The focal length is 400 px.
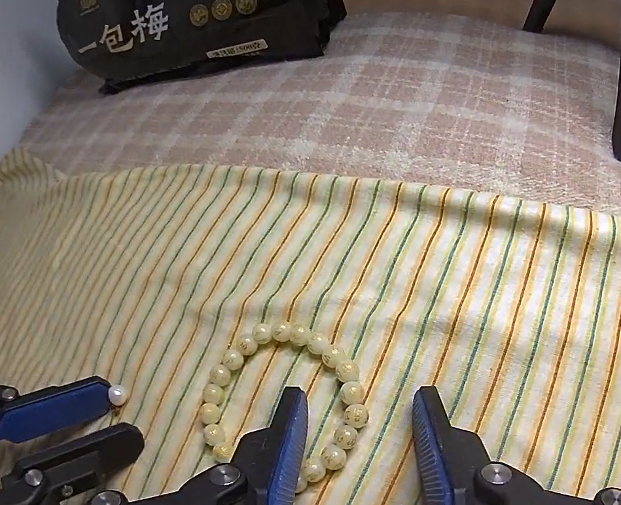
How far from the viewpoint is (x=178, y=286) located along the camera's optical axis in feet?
0.55

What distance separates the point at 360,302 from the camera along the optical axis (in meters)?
0.14

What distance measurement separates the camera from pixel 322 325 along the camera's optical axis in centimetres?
13.9

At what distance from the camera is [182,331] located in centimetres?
15.7

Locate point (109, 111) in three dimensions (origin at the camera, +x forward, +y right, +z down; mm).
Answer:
(297, -171, -121)

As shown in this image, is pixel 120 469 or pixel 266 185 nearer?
pixel 120 469

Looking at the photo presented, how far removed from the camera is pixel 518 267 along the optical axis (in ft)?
0.41

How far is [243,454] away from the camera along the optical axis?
8.6 centimetres

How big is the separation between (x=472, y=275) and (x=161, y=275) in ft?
0.43

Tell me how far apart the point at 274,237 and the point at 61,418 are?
0.12m

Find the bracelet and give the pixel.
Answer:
[351,393]

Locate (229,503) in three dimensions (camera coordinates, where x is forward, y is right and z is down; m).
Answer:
(0.069, -0.018, 0.050)

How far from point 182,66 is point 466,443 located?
0.30 metres

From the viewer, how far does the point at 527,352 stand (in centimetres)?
11.1

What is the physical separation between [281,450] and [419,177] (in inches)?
4.73

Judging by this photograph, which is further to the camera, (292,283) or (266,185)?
(266,185)

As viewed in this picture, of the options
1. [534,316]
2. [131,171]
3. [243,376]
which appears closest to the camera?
[534,316]

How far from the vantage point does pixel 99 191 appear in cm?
22.5
